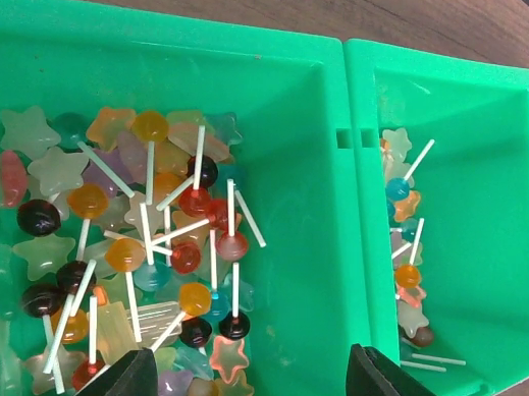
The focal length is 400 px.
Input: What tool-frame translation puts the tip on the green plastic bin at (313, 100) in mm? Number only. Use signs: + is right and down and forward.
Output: 21, -53, 71
